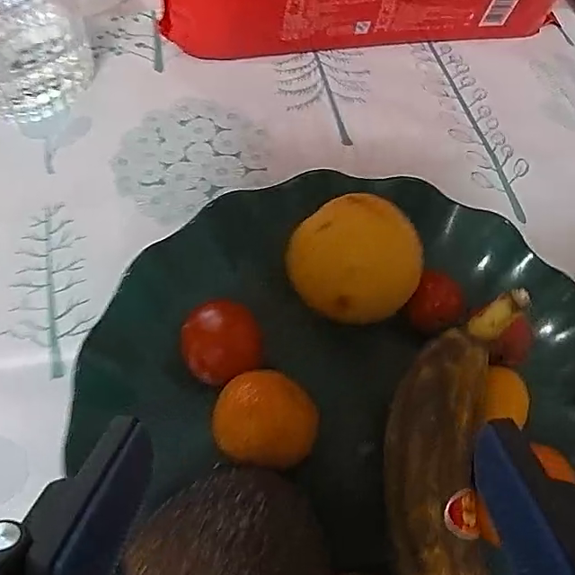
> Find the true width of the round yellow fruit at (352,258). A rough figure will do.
54 mm.
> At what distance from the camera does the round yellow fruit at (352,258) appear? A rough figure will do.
214 mm.
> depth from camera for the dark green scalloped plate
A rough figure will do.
244 mm.
